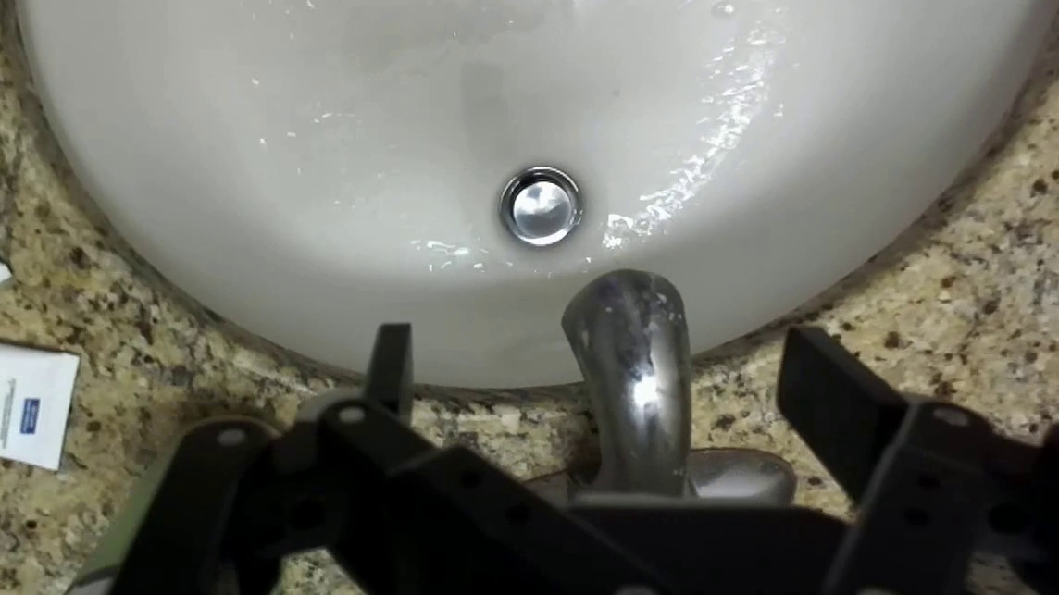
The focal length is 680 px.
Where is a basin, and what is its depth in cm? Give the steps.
Location: (311, 87)
Edge pixels: (69, 159), (973, 159)
Size in the image = 973 - 69 = 904 px
Real size ≈ 37.2 cm
Distance = focal length * real size / size in the image = 680 * 37.2 / 904 = 28.0 cm
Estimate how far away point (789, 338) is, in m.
0.158
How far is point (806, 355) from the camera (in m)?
0.148
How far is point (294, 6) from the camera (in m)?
0.258
